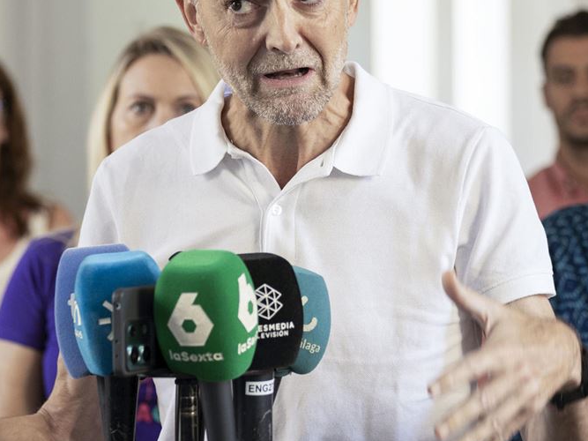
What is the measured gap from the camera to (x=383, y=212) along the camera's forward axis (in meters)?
1.53

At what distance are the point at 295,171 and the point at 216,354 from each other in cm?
53

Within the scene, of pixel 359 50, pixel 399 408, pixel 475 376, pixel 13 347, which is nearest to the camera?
pixel 475 376

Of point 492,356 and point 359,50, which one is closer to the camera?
point 492,356

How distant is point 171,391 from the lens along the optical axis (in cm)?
156

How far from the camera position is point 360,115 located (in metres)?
1.56

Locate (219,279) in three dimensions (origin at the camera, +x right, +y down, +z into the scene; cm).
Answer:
(-6, 5, 110)

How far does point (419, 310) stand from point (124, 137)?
3.92 ft

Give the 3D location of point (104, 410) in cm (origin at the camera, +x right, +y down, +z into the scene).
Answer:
(-18, 18, 124)

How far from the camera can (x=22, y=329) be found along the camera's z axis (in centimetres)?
231

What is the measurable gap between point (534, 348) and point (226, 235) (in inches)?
18.6

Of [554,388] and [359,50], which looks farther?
[359,50]

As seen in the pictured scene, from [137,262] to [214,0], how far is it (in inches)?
16.9

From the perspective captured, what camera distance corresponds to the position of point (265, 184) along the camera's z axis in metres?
1.57

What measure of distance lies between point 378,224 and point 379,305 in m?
0.10

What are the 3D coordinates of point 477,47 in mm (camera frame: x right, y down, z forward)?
(688, -649, 4860)

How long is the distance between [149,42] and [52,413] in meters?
1.22

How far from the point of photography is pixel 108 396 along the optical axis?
1.22 metres

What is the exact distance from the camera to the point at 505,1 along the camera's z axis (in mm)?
4910

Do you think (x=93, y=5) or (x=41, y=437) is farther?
(x=93, y=5)

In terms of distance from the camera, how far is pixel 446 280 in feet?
3.96

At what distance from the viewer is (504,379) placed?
1.17 meters

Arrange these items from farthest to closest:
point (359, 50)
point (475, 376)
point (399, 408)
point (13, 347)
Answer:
point (359, 50) > point (13, 347) > point (399, 408) > point (475, 376)
